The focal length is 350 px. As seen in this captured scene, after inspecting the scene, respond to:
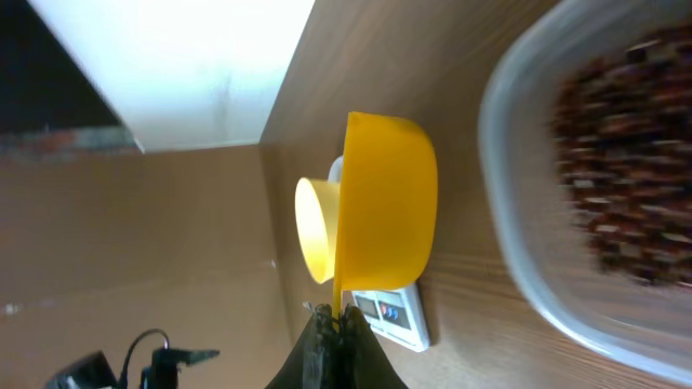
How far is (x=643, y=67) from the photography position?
0.381ft

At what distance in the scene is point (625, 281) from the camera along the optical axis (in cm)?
17.3

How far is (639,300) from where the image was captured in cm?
16.9

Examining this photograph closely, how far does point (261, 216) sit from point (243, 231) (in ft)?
0.243

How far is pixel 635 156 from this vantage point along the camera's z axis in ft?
0.399

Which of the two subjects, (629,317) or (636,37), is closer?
(636,37)

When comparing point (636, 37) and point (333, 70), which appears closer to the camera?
point (636, 37)

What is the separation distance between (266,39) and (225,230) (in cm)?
69.0

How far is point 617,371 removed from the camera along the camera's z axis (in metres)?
0.182

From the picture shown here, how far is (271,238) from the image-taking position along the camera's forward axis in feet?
3.854

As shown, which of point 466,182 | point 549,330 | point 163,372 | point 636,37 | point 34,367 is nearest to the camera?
point 636,37

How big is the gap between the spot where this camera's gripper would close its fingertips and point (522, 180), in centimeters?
9.8

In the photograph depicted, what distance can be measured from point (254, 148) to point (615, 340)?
1170mm

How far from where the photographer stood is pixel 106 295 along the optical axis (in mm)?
1011

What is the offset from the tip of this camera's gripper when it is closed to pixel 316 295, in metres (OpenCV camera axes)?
(-0.057, 0.183, 0.658)

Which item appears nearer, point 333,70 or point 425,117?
point 425,117

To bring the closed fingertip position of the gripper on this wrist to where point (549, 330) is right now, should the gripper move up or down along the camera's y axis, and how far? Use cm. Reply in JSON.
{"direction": "down", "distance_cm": 5.0}

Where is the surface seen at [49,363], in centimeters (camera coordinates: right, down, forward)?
(-80.8, 46.7, 95.7)

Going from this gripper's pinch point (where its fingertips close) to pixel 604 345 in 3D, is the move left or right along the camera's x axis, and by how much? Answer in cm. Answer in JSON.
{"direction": "right", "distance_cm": 8.7}

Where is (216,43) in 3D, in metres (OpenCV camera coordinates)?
(-0.220, -0.262, 0.608)

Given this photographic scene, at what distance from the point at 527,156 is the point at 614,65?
42mm

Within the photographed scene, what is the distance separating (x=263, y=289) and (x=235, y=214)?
26.2 cm

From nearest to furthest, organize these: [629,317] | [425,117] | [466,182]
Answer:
1. [629,317]
2. [466,182]
3. [425,117]

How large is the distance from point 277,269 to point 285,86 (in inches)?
25.08

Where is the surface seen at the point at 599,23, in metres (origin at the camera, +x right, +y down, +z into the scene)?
(0.081, -0.054, 0.109)

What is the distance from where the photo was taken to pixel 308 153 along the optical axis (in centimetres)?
67.2

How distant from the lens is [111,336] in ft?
3.306
